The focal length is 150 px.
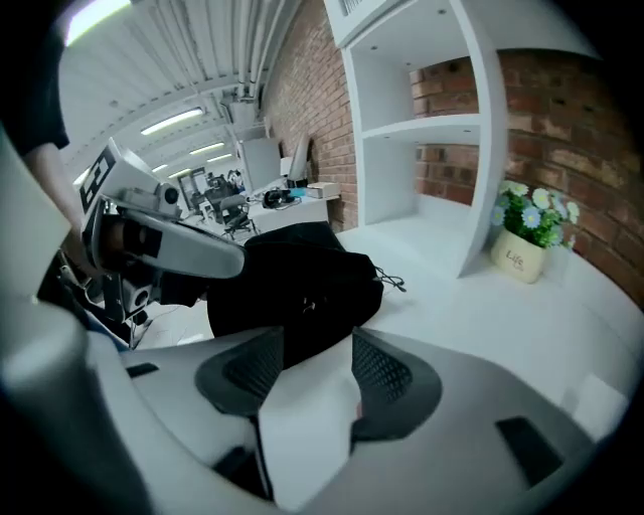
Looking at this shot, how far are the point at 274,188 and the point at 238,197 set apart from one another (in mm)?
1479

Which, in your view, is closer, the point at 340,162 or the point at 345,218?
the point at 340,162

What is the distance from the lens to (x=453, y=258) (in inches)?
10.11

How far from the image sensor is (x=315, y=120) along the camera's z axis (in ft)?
3.133

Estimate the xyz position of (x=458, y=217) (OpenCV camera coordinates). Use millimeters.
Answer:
(392, -99, 337)

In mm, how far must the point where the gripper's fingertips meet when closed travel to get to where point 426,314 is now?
179

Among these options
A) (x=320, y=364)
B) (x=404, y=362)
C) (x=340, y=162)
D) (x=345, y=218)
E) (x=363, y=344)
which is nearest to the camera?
(x=404, y=362)

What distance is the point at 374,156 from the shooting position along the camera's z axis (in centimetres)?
33.8

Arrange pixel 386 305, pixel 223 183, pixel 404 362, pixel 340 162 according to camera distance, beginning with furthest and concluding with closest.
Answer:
pixel 223 183, pixel 340 162, pixel 386 305, pixel 404 362

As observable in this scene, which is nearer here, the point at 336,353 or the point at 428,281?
the point at 336,353

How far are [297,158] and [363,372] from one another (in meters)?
1.302

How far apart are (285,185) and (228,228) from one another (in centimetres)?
161.8

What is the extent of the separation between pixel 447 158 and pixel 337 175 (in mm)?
732

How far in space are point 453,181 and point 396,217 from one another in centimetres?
23.4

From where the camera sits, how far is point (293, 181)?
1.227 metres

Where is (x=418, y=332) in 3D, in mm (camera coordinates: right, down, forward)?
(128, 104, 165)

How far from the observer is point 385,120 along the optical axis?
0.303 meters

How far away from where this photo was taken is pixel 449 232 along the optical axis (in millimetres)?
334

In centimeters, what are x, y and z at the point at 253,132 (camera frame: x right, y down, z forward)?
(-120.5, -217.8, 218.8)

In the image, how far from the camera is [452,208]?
1.149 feet

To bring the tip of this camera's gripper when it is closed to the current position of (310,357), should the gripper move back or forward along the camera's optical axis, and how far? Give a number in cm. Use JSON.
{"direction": "forward", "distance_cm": 5.5}

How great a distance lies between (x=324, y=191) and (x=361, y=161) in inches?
25.72

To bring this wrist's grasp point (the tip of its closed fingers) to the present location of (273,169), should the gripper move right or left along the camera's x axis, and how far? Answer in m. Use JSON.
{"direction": "left", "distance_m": 0.655}

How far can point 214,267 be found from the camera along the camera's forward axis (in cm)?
9.0

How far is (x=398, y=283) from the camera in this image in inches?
9.32

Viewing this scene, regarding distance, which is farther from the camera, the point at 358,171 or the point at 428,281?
the point at 358,171

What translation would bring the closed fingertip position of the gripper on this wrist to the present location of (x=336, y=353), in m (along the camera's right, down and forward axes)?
(0.027, 0.068, 0.056)
